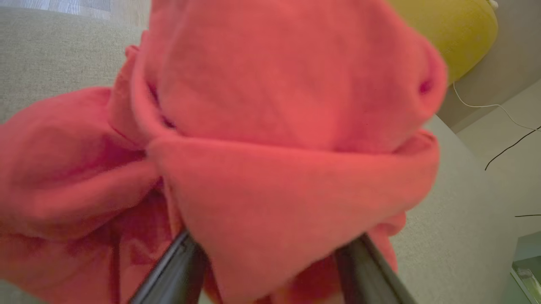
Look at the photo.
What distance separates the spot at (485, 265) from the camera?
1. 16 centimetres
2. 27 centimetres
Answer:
2.
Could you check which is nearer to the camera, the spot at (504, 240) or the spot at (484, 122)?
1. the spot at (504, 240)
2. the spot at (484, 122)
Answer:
1.
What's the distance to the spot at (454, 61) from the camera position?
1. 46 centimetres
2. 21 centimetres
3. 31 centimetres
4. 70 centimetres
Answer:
4.
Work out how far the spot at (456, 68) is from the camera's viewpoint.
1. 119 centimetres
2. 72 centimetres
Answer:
2.
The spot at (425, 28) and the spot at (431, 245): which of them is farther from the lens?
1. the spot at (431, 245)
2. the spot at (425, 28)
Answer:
2.
